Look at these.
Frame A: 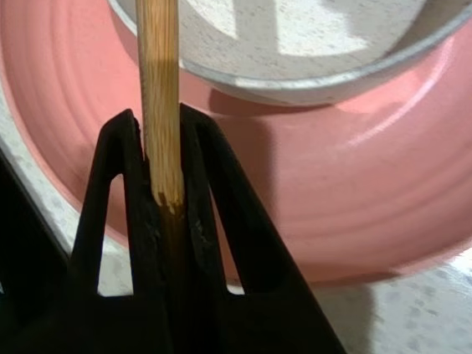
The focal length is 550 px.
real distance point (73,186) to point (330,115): 3.5 in
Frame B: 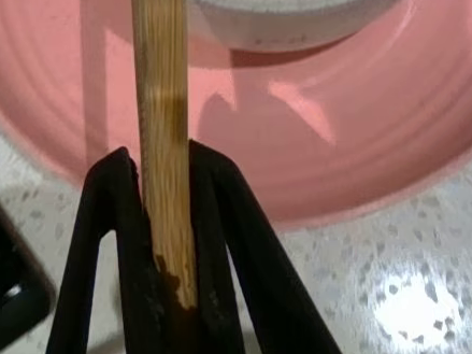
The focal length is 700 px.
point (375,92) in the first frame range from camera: 7.5 in
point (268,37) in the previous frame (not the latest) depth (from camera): 8.0 in
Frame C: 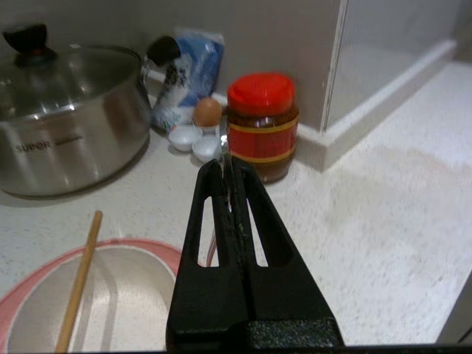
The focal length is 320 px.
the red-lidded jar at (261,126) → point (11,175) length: 11.7 in
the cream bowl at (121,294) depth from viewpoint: 11.1 in
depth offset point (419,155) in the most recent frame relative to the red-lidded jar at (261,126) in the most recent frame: 3.9 in
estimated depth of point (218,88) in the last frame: 20.3 in
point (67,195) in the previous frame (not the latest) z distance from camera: 9.1 in
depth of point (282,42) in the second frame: 8.2 in
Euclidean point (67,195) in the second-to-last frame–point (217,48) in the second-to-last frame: 2.7 in
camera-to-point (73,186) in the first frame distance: 7.0 in
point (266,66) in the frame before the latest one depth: 9.2 in
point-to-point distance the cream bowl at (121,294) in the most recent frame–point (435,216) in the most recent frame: 13.3 in
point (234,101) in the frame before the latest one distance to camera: 9.1 in
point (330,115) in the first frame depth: 7.6 in
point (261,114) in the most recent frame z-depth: 13.9 in
